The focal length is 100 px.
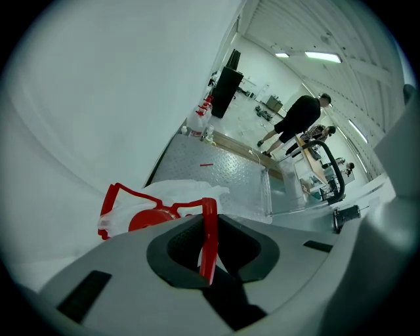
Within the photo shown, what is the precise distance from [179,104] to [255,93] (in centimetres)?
602.9

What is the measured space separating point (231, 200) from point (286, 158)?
2.184 ft

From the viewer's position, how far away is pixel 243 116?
284.3 centimetres

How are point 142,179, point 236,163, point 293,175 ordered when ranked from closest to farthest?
point 142,179 < point 293,175 < point 236,163

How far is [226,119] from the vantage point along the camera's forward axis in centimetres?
231.3

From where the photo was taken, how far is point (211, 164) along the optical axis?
85.3 cm

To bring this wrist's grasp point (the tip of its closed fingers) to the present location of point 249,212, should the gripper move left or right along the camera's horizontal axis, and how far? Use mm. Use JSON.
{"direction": "right", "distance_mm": 336}

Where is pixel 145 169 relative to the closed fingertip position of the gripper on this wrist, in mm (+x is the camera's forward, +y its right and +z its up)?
(479, -424, 39)

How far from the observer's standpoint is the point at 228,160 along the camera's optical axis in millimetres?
945

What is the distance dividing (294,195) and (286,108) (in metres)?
6.84

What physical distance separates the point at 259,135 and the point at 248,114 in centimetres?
108.8

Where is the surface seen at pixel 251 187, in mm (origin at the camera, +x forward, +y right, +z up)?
(895, 406, -191)

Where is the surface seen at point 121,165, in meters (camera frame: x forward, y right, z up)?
(0.339, -0.369, 0.007)

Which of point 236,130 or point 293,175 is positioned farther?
point 236,130

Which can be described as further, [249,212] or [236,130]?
[236,130]

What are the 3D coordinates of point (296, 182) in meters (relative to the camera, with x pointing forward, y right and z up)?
(0.655, 0.722, -0.126)

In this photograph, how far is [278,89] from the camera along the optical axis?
4.01 meters

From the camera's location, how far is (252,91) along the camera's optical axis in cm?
452.4

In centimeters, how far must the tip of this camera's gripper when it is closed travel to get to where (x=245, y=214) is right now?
77.5

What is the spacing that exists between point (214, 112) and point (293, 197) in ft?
7.22

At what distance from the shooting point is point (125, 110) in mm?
253

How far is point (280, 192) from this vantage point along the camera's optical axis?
1477mm

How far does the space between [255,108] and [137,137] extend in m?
4.78

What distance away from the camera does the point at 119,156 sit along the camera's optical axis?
312 mm

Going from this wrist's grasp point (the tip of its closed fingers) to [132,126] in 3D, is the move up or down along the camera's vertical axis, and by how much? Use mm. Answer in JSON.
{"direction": "up", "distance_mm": 220}

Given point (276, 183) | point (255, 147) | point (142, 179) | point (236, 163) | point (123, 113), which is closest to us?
point (123, 113)

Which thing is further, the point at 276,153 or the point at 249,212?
the point at 276,153
